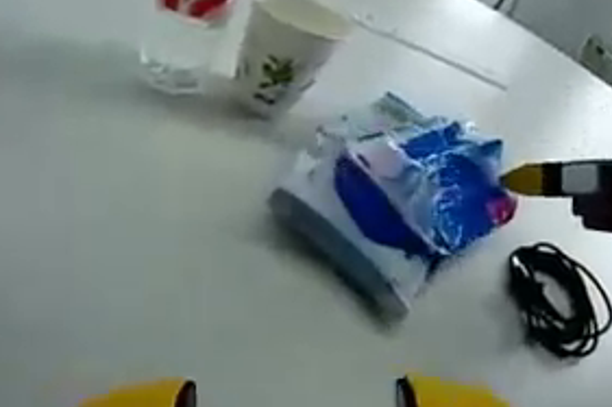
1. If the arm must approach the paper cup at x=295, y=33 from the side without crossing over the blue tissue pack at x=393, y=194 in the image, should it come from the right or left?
Left
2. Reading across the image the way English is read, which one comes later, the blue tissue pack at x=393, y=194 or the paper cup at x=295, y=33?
The blue tissue pack
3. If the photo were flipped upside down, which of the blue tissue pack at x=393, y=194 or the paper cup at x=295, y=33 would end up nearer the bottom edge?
The paper cup
